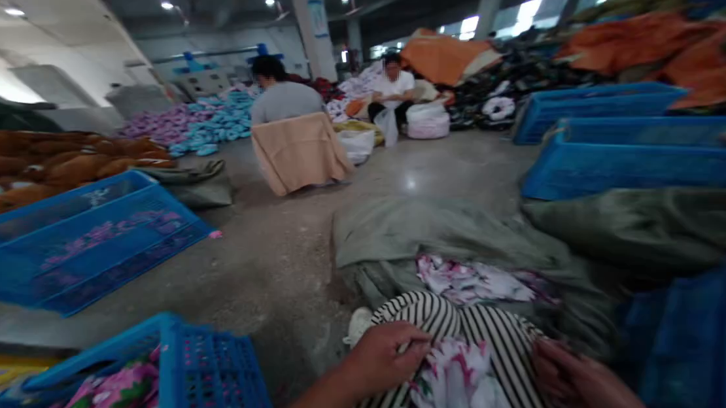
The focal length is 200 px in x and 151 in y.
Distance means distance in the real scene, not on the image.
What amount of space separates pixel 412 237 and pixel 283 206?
103.4 cm

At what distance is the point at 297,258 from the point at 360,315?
0.467 meters

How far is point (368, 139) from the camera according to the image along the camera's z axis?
6.219 feet

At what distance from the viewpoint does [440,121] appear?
7.100 feet

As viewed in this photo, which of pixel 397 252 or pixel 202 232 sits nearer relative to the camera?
pixel 397 252

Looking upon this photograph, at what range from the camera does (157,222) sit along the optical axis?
95.8cm

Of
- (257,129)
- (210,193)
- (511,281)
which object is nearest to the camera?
(511,281)

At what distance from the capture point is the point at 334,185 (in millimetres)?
1543

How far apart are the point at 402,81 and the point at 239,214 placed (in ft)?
7.551

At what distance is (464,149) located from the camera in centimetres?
194.4

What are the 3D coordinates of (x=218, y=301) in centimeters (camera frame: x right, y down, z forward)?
(-64.5, 57.8, 80.1)

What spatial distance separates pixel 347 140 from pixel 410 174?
656mm

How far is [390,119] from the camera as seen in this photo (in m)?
2.116

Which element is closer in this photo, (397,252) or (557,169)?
(397,252)

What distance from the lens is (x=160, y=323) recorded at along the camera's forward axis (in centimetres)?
38.8

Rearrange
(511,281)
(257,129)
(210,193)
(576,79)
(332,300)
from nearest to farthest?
(511,281) → (332,300) → (257,129) → (210,193) → (576,79)

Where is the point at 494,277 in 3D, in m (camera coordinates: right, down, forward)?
(0.407, 0.309, 0.679)

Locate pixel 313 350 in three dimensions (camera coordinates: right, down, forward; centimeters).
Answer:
(-16.5, 64.8, 63.2)

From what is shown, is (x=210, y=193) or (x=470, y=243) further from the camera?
(x=210, y=193)

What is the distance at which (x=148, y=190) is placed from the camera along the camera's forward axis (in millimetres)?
887

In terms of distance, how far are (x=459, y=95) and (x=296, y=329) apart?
3.177 metres

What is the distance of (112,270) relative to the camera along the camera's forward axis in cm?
85.0

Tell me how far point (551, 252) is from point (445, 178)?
95.6cm
